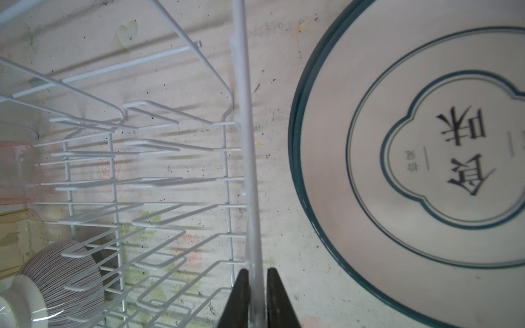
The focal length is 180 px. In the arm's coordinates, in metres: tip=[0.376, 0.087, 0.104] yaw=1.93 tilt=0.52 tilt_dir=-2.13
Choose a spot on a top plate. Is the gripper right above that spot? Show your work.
Top plate: at (407, 119)
Going straight down, the gripper lands at: (285, 222)
Gap right in the image ≈ 0.085 m
Gap up in the image ≈ 0.081 m
Image right, in the arm's axes = (cos(yaw), sin(yaw)) = (cos(1.93), sin(1.93)) = (-0.352, 0.936)
Image up, in the arm's axes = (-sin(yaw), cos(yaw)) = (-0.936, -0.352)
Move = gap right × image right + gap up × image up = 0.085 × (-0.352, 0.936) + 0.081 × (-0.936, -0.352) = (-0.106, 0.051) m
Target = tip + move = (0.376, 0.087) + (-0.106, 0.051) = (0.270, 0.138) m
Distance to move = √((-0.106)² + 0.051²) = 0.118 m
Lined up (within 0.02 m)? 0.118 ≥ 0.02, so no
